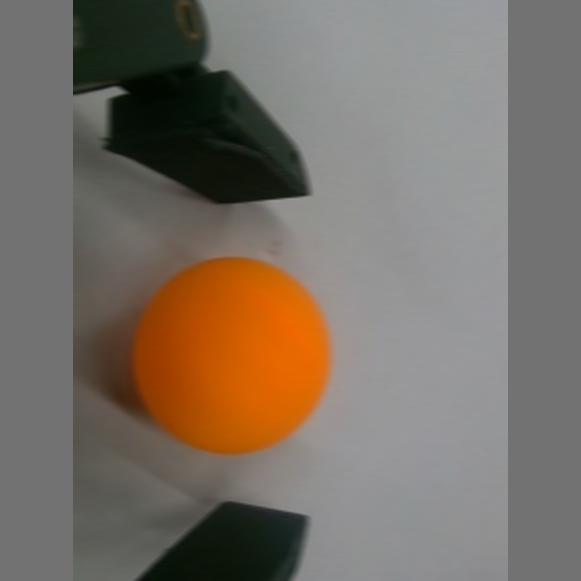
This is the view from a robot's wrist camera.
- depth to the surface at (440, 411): 0.14 m
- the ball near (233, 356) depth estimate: 0.07 m
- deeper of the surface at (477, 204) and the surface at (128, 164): The surface at (477, 204)
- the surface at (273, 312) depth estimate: 0.07 m
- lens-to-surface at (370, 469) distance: 0.12 m
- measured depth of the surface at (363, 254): 0.12 m
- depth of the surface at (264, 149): 0.07 m
